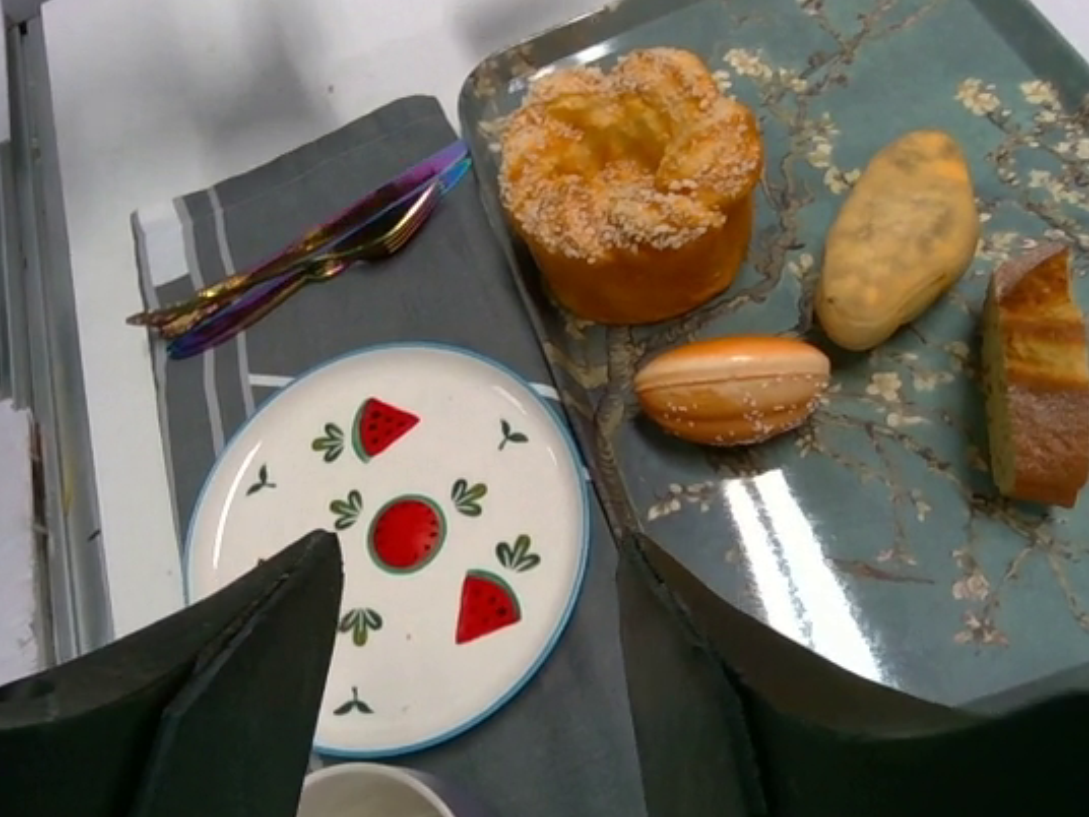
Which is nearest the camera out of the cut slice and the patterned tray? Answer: cut slice
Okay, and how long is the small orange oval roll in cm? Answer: 8.1
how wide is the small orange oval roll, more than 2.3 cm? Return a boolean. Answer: true
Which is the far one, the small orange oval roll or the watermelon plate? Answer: watermelon plate
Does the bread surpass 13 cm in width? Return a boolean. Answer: false
